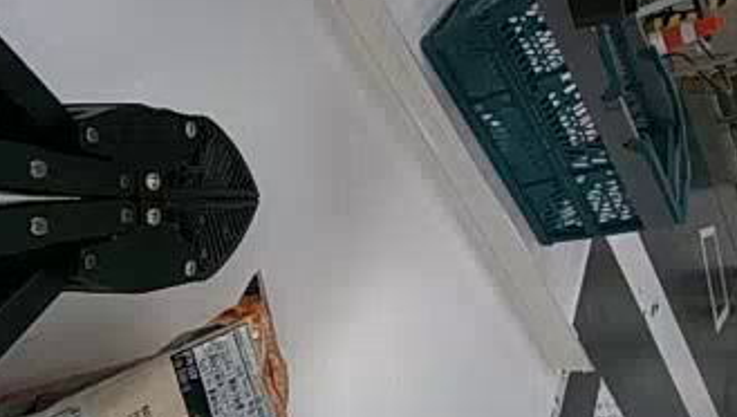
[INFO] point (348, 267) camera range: 36.2 cm.
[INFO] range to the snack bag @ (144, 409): 18.5 cm.
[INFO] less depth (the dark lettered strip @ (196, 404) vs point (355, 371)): The dark lettered strip @ (196, 404).
